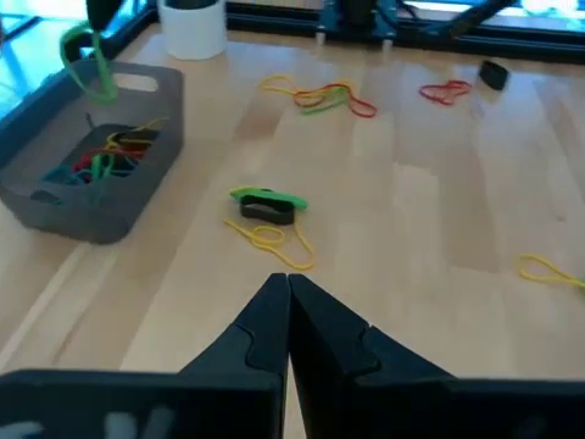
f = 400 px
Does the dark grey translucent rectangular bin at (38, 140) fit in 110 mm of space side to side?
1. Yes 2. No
2.
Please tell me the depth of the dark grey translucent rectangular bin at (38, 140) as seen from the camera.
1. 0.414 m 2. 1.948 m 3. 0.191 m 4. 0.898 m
1.
